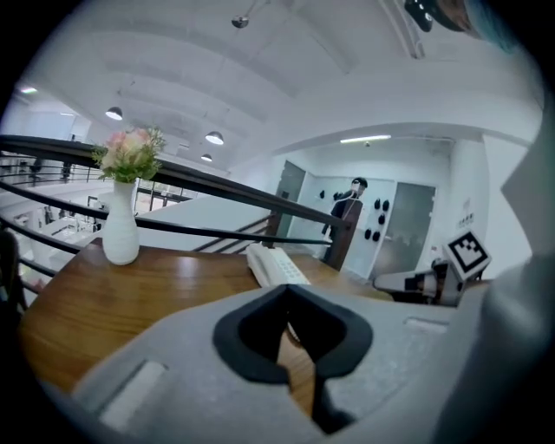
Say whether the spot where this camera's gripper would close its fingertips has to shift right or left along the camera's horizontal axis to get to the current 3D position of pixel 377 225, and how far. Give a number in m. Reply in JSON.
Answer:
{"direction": "right", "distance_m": 2.547}

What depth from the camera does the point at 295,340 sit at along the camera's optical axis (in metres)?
0.246

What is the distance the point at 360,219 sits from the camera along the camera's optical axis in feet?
11.291

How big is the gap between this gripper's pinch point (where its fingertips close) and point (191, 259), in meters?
0.486

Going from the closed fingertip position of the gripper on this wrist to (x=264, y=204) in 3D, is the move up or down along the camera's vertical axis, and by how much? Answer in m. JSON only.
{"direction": "up", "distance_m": 0.152}

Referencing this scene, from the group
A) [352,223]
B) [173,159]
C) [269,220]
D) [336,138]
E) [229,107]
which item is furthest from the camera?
[173,159]

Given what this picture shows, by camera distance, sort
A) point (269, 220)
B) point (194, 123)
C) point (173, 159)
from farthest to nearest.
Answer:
1. point (173, 159)
2. point (194, 123)
3. point (269, 220)

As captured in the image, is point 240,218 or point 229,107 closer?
point 240,218

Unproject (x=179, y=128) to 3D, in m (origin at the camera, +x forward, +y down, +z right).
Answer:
(4.357, -4.295, -4.796)

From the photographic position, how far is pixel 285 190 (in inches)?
169.76

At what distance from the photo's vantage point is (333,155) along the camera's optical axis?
4173 millimetres

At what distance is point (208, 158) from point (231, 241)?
5.961 m

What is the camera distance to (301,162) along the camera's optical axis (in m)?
4.373

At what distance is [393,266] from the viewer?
265.3 cm

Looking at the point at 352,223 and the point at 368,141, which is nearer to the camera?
the point at 352,223

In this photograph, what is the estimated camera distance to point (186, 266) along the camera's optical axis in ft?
1.236

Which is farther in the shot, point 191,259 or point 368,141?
point 368,141

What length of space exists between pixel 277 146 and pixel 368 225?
3.194 meters

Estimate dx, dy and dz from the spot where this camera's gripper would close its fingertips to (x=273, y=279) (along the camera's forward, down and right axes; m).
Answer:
(0.247, 0.115, -0.034)

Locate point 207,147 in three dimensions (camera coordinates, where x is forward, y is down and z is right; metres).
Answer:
(5.851, -3.899, -3.969)

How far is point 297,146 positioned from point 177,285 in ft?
9.884

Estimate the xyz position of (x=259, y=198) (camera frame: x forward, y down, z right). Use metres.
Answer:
(0.706, -0.127, -0.125)

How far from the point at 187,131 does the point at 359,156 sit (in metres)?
7.248

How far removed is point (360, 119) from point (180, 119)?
653.9 centimetres

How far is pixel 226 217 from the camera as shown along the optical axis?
214.6 centimetres

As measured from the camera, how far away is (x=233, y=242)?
2251mm

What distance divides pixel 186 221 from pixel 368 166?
4.594 m
